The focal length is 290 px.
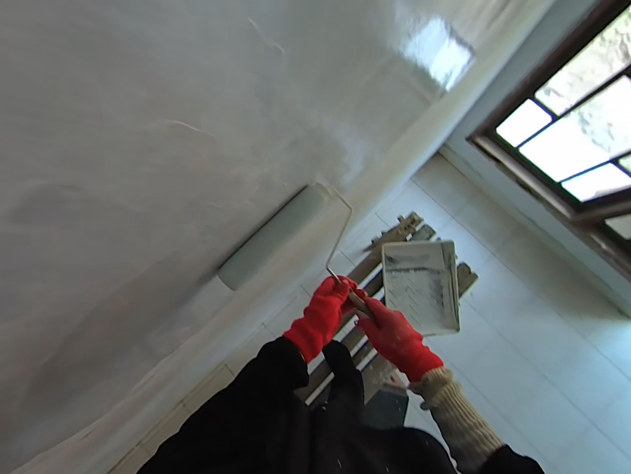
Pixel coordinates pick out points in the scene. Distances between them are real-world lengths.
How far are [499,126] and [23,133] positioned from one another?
7.409 feet

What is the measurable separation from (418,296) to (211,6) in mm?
1106

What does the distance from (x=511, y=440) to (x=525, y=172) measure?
1823 millimetres

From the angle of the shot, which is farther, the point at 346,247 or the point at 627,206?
the point at 346,247

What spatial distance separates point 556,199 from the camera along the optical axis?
6.018ft

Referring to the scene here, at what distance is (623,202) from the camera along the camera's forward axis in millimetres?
1507

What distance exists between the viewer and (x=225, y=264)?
1.637ft

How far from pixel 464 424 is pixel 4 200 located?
1.668ft

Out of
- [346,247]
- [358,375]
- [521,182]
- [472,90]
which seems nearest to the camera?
[358,375]

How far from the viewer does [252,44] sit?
19.9 centimetres

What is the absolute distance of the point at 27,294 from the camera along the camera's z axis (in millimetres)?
221

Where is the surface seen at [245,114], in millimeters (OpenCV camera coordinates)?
(-61, -106, 251)

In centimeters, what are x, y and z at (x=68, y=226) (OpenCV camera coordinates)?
(-17.3, -0.7, 20.2)

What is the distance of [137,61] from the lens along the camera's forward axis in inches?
6.04

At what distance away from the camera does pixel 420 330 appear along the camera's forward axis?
108.4cm

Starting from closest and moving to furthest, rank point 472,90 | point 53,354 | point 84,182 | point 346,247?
point 84,182
point 53,354
point 472,90
point 346,247

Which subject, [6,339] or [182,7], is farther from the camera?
[6,339]

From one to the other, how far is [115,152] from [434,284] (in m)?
1.112

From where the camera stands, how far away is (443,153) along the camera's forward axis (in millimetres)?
2185

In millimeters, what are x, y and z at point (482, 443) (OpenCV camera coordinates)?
(213, 263, 369)

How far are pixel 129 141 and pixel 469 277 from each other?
1.221 metres

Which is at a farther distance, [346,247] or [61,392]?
[346,247]

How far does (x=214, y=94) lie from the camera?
0.209m
